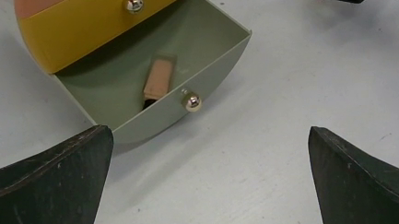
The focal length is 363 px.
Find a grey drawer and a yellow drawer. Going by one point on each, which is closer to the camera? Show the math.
Grey drawer: at (109, 77), depth ≈ 47.0 cm
Yellow drawer: at (109, 7), depth ≈ 38.1 cm
Compare the depths: 38.1 < 47.0
Closer to the camera: yellow drawer
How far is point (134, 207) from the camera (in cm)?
40.7
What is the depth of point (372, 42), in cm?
58.4
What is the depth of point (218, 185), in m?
0.429
